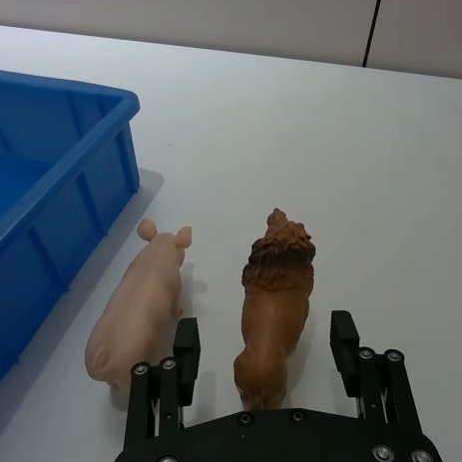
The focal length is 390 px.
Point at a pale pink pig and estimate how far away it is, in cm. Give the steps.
Position in the image: (143, 306)
Endpoints: (109, 383), (175, 235)
Apparent size = sqrt((175 - 109)**2 + (383 - 235)**2) = 162 px
Real size ~ 8.1 cm
Depth = focal length * real size / apparent size = 390 * 8.1 / 162 = 19.5 cm
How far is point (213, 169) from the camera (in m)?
0.326
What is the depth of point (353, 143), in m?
0.359
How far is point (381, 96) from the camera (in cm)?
42.0
